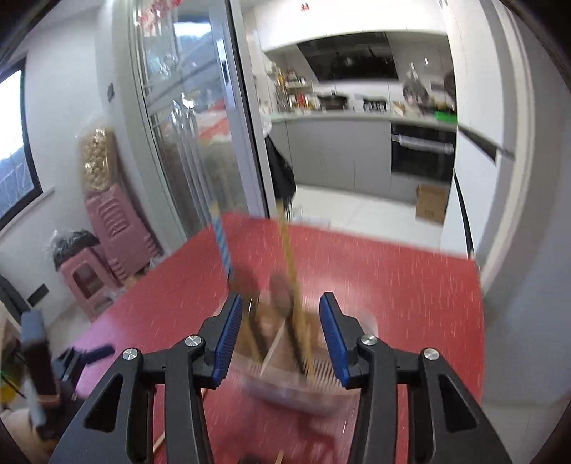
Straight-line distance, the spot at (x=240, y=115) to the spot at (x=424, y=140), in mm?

1530 mm or so.

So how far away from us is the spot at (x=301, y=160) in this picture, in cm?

Approximately 215.6 cm.

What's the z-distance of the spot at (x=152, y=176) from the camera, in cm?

Around 101.3 cm.

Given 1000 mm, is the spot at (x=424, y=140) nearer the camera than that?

no

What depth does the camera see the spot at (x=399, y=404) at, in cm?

The depth is 19.6 cm.

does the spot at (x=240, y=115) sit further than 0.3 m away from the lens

yes

